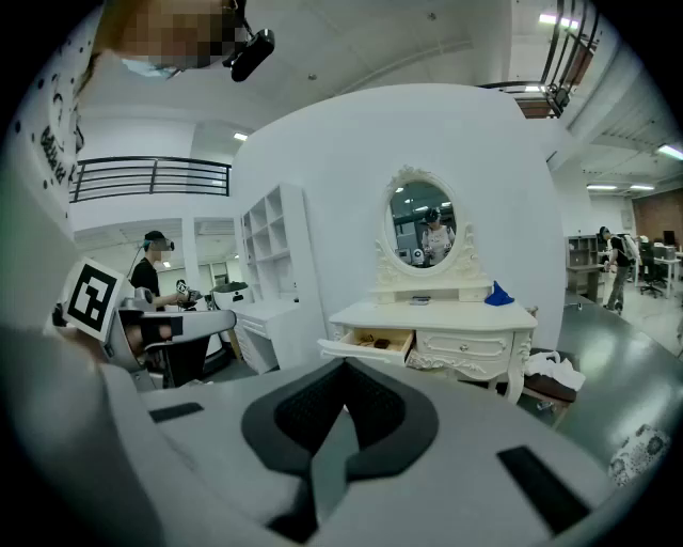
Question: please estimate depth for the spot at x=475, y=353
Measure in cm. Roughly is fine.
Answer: 50 centimeters

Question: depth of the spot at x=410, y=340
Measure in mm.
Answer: 646 millimeters

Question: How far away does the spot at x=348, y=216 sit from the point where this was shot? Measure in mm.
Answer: 1249 millimeters

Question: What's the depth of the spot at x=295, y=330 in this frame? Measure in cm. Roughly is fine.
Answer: 132 centimeters

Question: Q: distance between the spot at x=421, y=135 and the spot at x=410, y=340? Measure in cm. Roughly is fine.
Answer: 123 centimeters

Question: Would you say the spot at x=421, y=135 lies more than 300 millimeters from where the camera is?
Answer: yes

